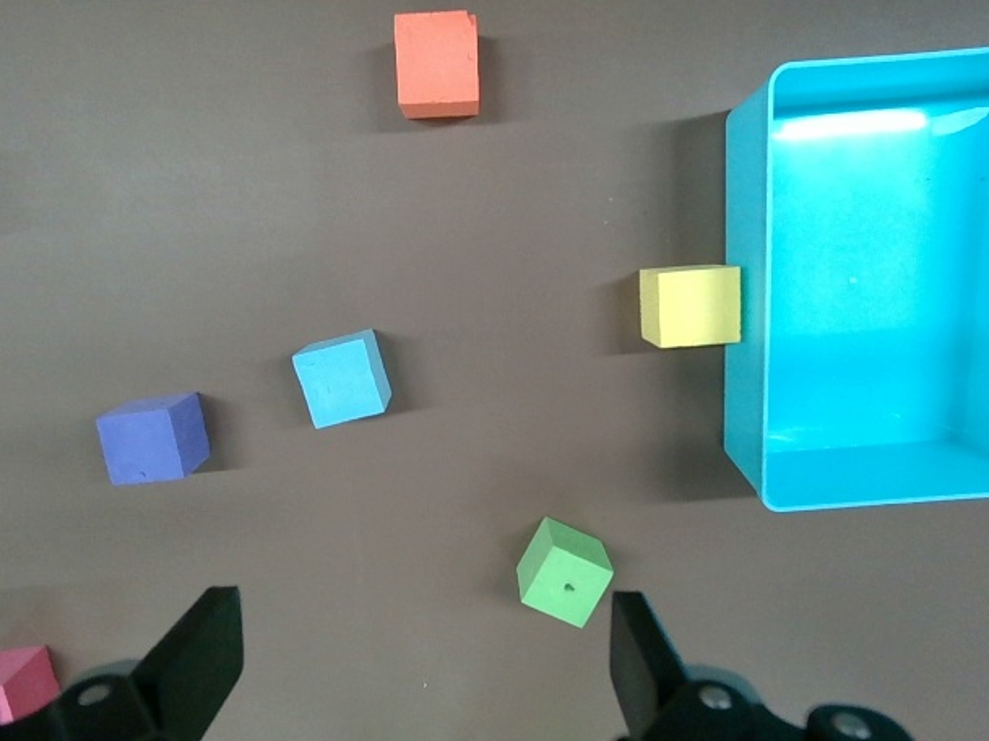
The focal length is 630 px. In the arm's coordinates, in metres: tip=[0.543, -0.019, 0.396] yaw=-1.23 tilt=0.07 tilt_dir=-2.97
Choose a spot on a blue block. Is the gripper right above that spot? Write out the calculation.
Blue block: pixel (341, 372)
Where the gripper would land: (461, 362)
Error right in the image ≈ -0.094 m
Error up in the image ≈ 0.001 m
Image right, in the arm's axes = (cos(yaw), sin(yaw)) = (cos(-1.23), sin(-1.23)) = (0.334, -0.942)
Image up, in the arm's axes = (-sin(yaw), cos(yaw)) = (0.942, 0.334)
Move = error right × image right + error up × image up = -0.094 × (0.334, -0.942) + 0.001 × (0.942, 0.334) = (-0.030, 0.089) m
New position = tip + move = (0.543, -0.019) + (-0.030, 0.089) = (0.513, 0.070) m
Length of the move = √((-0.030)² + 0.089²) = 0.094 m
Lined up (within 0.02 m)? 0.094 ≥ 0.02, so no
